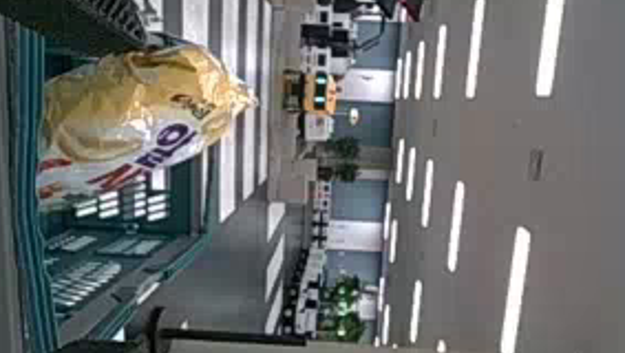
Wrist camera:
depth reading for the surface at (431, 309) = 7.4 m
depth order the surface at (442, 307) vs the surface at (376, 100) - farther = The surface at (376, 100)
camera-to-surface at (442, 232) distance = 7.2 m
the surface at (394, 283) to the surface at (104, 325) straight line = 9.2 m
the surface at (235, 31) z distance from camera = 4.3 m
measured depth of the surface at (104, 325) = 0.3 m
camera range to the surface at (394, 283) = 9.1 m
